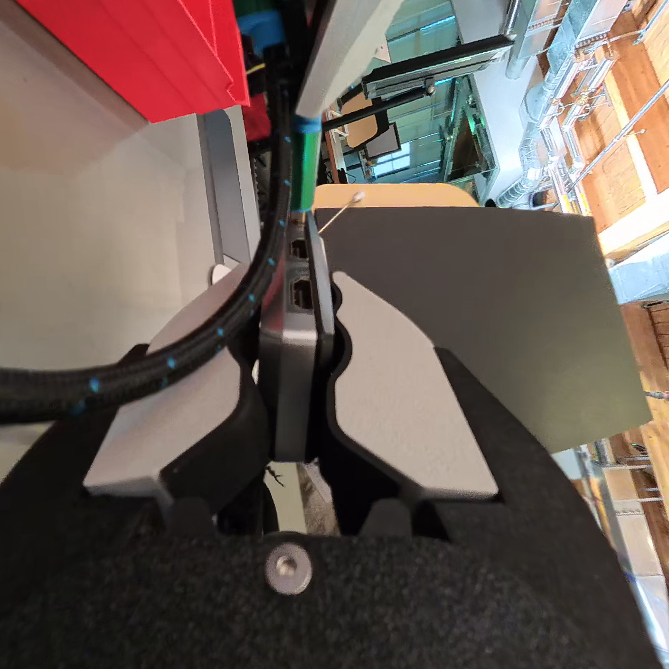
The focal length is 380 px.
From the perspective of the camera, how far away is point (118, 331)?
0.267m

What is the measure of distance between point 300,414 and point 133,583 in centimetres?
5.1

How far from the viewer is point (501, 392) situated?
44.0cm

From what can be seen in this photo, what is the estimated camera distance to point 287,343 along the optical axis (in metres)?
0.086

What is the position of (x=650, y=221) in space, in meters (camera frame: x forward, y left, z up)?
(3.323, -2.492, 0.933)

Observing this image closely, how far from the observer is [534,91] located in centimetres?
457.7

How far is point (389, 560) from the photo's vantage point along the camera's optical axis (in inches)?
2.12

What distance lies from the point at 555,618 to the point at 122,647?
1.97 inches

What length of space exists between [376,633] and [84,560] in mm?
40

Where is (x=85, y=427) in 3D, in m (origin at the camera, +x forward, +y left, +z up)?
(0.068, 0.047, -0.017)

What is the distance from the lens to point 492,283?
1.521 ft

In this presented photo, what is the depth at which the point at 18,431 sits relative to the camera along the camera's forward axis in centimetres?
18.6

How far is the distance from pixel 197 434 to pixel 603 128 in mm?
5948

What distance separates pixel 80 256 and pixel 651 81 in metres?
5.087

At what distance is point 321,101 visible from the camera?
0.335 feet

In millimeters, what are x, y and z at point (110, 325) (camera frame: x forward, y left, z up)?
(260, 164, 7)

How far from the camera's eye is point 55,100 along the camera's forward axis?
0.773 feet

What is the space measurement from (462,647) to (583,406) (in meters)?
0.521
